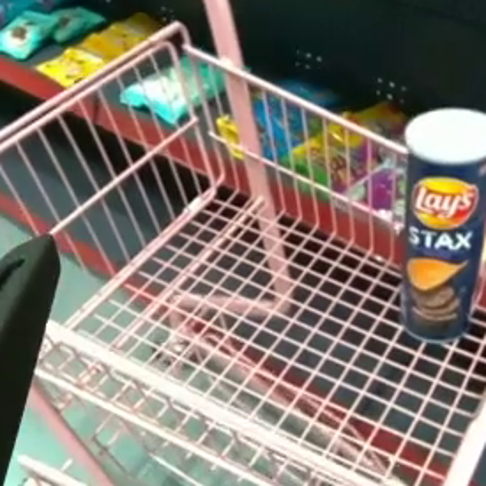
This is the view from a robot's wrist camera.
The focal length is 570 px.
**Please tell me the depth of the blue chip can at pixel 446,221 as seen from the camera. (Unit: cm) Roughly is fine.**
44 centimetres

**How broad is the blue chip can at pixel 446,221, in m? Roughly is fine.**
0.06 metres

